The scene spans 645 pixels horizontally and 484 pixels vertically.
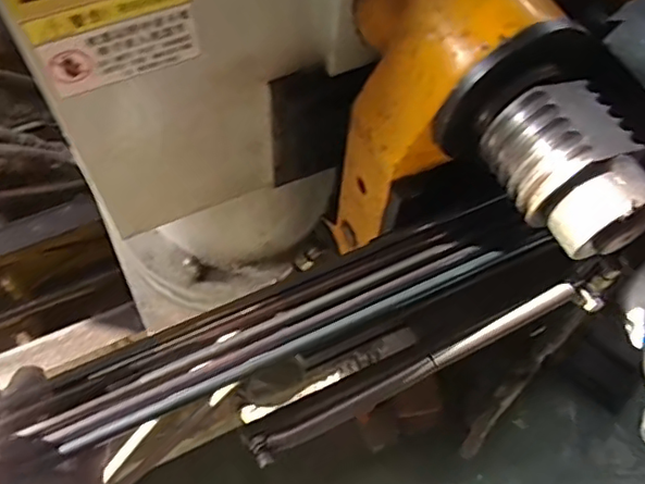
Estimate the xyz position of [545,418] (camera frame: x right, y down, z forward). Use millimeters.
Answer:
(543, 429, 1477)

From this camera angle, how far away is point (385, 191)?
0.514 meters

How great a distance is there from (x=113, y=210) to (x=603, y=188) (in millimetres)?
422

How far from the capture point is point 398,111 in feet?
1.509

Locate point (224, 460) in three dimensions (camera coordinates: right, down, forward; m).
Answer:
(-0.224, 0.501, 1.400)

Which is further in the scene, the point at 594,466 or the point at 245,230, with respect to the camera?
the point at 594,466

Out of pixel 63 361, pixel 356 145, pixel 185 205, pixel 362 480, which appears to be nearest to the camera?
pixel 356 145

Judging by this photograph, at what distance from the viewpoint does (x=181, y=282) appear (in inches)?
34.58

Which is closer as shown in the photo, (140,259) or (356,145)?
(356,145)

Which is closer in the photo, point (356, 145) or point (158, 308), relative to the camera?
point (356, 145)

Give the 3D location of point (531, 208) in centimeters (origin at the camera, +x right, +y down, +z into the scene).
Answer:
(14.4, -2.3, 42.1)

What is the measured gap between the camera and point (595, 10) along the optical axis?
57.6cm

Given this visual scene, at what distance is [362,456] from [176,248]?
766 millimetres

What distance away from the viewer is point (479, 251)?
0.483m

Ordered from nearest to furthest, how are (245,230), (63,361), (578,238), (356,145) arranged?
(578,238) < (356,145) < (245,230) < (63,361)

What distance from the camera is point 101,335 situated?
37.27 inches

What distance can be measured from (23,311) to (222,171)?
57.5 centimetres

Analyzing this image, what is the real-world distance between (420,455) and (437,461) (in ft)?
0.142

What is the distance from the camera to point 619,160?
37.9 cm

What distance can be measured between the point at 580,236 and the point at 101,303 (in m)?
0.818

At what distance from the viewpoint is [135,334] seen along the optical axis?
969 millimetres

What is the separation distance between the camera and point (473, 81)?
425 millimetres
